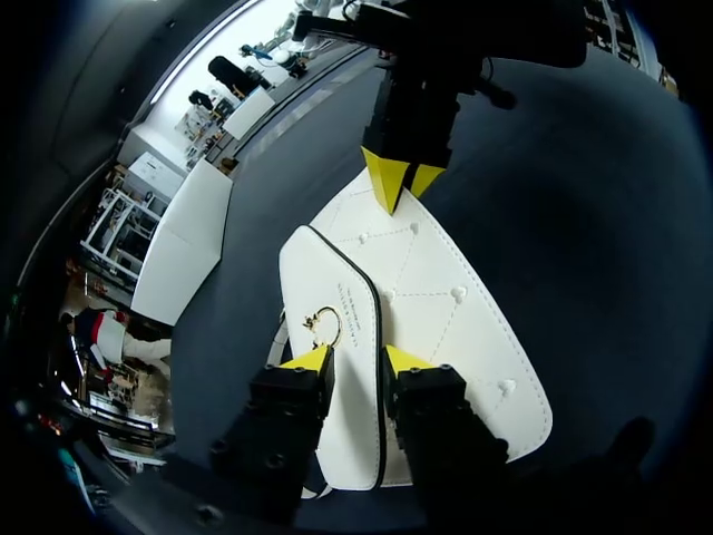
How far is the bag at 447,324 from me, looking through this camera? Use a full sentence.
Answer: The distance between the camera and the bag at 447,324 comes out to 4.1 in.
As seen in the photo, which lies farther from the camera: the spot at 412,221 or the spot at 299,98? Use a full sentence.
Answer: Of the spot at 412,221 and the spot at 299,98, the more distant from the viewpoint is the spot at 299,98.
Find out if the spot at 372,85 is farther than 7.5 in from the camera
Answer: yes
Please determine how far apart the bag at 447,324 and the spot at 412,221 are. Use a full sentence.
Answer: Measured point to point, the bag at 447,324 and the spot at 412,221 are 2.5 in apart.
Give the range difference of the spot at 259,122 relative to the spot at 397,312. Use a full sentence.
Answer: From the viewpoint, the spot at 259,122 is farther than the spot at 397,312 by approximately 37.5 in.
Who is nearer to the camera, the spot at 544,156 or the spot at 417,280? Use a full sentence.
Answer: Out of the spot at 544,156 and the spot at 417,280, closest to the camera is the spot at 417,280.
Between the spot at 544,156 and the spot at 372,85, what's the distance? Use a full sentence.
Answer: The distance from the spot at 544,156 to the spot at 372,85 is 17.8 in.
